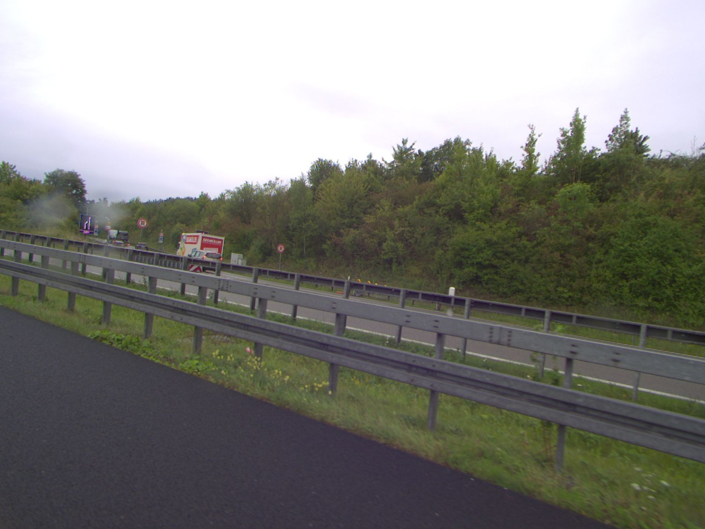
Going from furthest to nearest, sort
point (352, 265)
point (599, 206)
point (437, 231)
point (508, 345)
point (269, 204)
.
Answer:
point (269, 204)
point (352, 265)
point (437, 231)
point (599, 206)
point (508, 345)

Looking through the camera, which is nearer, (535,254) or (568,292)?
(568,292)

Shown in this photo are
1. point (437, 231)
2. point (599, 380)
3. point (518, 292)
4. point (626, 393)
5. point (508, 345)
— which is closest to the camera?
point (508, 345)

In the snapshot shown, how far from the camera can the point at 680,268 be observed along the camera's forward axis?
71.3ft

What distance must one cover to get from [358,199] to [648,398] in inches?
1556

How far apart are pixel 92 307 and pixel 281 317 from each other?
202 inches

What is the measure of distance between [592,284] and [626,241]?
113 inches

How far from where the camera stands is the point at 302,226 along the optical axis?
4283 cm

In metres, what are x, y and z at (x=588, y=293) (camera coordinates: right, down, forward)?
(13.46, 1.59, 24.31)

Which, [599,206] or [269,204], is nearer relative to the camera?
[599,206]

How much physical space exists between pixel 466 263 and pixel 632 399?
941 inches

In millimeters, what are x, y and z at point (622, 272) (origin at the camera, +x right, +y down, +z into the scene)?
(14936, 396, 23541)

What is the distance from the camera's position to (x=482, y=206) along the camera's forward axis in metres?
31.3

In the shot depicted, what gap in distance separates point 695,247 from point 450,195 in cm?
1684

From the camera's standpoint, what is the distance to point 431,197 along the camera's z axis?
38.0m

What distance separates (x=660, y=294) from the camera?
2219cm

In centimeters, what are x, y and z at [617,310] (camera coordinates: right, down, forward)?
(1456, 241, 2333)

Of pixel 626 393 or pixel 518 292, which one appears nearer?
pixel 626 393

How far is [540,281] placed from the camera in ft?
84.4

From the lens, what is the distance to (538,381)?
6810 millimetres

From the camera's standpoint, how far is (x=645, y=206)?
2396cm

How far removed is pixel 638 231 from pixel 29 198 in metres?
68.3

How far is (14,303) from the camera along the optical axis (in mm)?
8963
